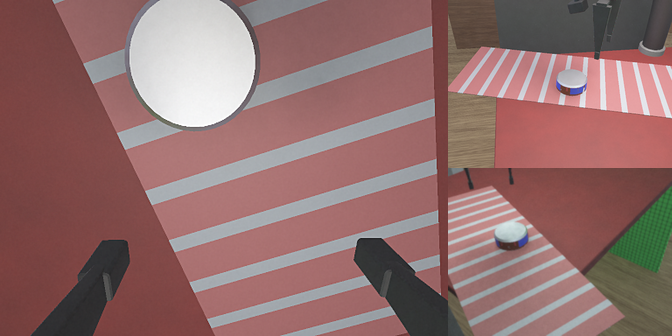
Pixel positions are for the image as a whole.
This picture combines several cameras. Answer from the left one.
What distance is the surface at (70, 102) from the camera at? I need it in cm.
~20.5 cm

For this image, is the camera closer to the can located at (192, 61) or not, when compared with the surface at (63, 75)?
Yes

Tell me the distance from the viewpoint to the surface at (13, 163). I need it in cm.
~22.1 cm

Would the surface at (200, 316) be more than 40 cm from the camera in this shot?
No

